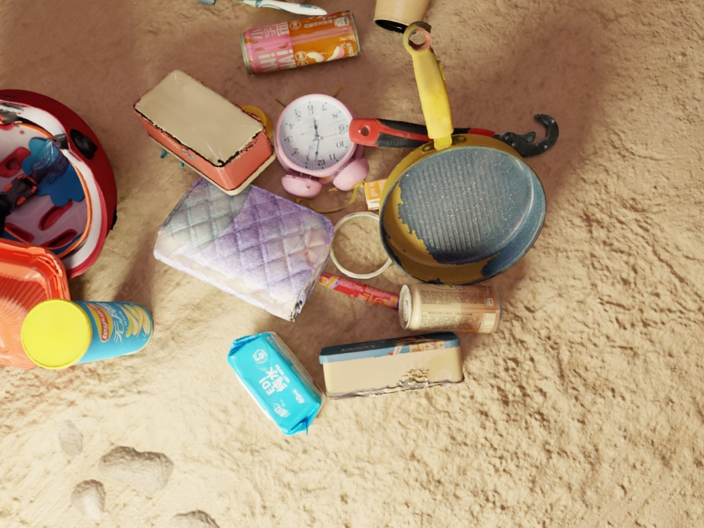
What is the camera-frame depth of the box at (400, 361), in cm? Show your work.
Opposite edges: (323, 374), (462, 356)
Actual span across the view ≈ 17.0 cm
Span in pixels = √((462 - 323)² + (374 - 356)²) = 140 px
Focal length ≈ 730 px
Distance = focal length · actual span / span in pixels = 730 · 17.0 / 140 = 88.6 cm
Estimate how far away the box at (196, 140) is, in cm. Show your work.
Opposite edges: (147, 91), (262, 171)
Actual span across the view ≈ 17.2 cm
Span in pixels = √((262 - 147)² + (171 - 91)²) = 140 px
Distance = focal length · actual span / span in pixels = 730 · 17.2 / 140 = 89.7 cm
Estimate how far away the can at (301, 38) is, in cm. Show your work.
Opposite edges: (242, 54), (357, 32)
Actual span across the view ≈ 15.0 cm
Span in pixels = √((357 - 242)² + (54 - 32)²) = 117 px
Distance = focal length · actual span / span in pixels = 730 · 15.0 / 117 = 93.6 cm
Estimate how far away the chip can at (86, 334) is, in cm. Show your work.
Opposite edges: (20, 334), (152, 334)
Actual span across the view ≈ 15.1 cm
Span in pixels = 152 - 20 = 132 px
Distance = focal length · actual span / span in pixels = 730 · 15.1 / 132 = 83.5 cm
